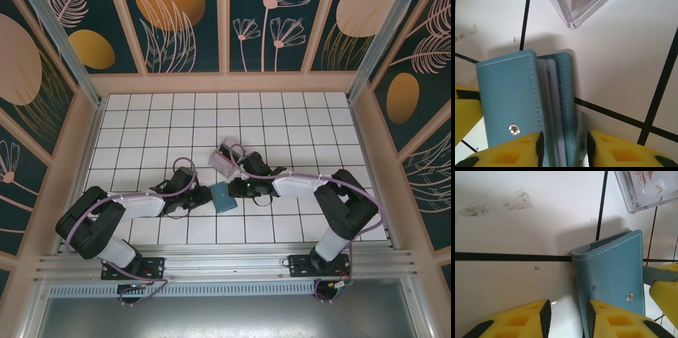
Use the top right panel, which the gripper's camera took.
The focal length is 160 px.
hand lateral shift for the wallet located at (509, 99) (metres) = left: 0.038
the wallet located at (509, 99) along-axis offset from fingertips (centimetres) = 2.6
